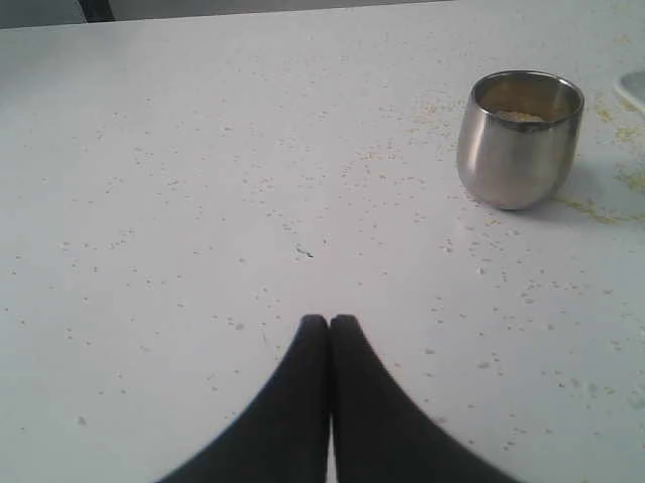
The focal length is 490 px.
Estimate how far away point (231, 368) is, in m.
0.271
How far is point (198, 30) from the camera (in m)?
0.634
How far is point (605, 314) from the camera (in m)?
0.280
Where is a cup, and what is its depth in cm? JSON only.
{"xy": [520, 126], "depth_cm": 29.7}
